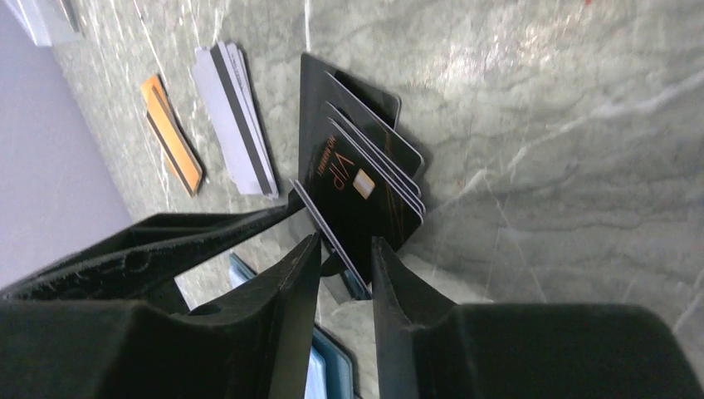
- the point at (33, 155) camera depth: 0.62 meters
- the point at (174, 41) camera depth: 0.24 meters
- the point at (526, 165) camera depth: 0.10 meters
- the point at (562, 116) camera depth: 0.09 meters
